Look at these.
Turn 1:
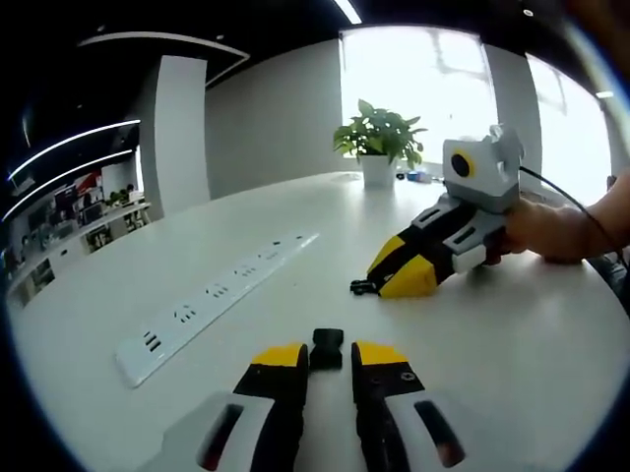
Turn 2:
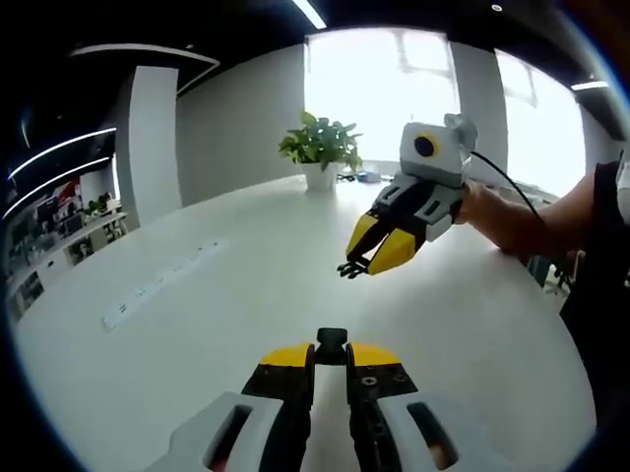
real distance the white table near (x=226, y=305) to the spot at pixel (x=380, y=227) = 0.194 meters
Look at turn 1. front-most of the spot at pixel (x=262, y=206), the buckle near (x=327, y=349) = the buckle near (x=327, y=349)
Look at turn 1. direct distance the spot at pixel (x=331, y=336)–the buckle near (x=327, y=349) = 0.011 meters
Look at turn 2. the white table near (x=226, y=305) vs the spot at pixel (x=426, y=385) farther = the white table near (x=226, y=305)
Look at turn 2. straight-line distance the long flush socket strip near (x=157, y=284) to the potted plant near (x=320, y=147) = 0.738 meters
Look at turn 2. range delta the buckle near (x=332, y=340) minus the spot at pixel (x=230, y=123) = -2.072 meters
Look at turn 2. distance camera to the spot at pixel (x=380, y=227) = 0.200 meters
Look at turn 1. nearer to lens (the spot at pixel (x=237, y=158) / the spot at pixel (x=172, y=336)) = the spot at pixel (x=172, y=336)
